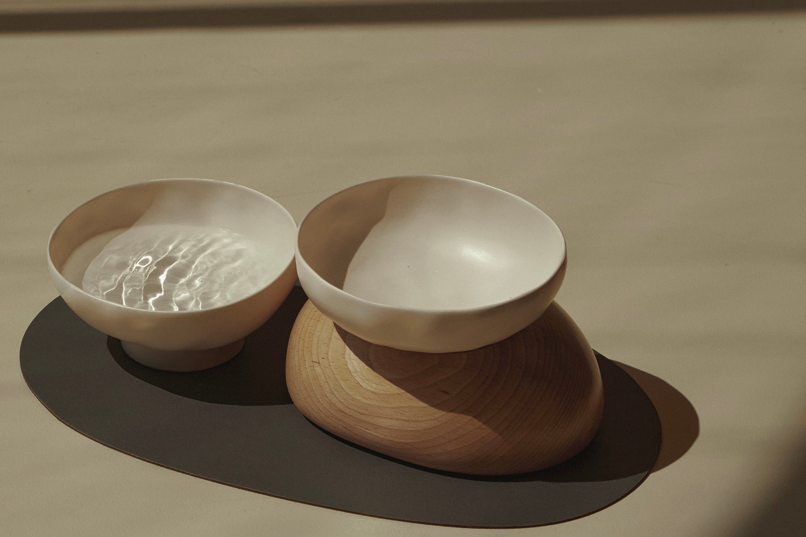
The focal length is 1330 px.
Need depth of the black oval mat located at [300, 451] from the camera. Reply in plain English.
Roughly 70.4 centimeters from the viewpoint.

What is the distance between the camera and the spot at [500, 315]? Reply in plain English.
That's 62.8 centimeters.

How far off is the spot at [640, 456] from whoever took this picture? Reply in plain English.
Depth: 70.2 centimeters.

what depth is the spot at [130, 230] at
Reply in plain English.
Roughly 79.2 centimeters.

Next, the distance between the black oval mat located at [300, 451] and the spot at [640, 456]. Reply in plain English.
Roughly 18.0 centimeters.

